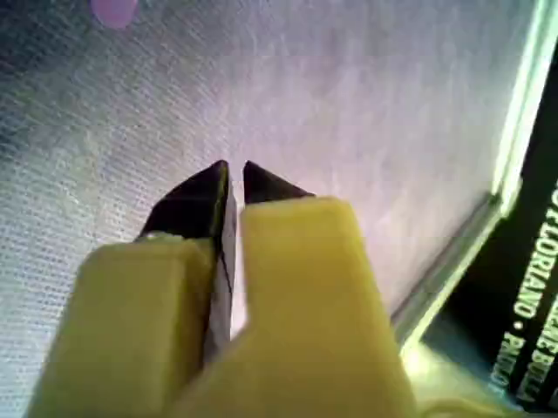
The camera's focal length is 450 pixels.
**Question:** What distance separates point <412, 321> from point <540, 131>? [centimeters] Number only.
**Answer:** 28.5

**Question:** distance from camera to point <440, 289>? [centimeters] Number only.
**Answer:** 45.4

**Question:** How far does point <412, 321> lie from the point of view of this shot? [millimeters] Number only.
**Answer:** 436

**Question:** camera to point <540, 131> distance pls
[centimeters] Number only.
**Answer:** 52.1

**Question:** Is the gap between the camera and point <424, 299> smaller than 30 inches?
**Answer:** yep

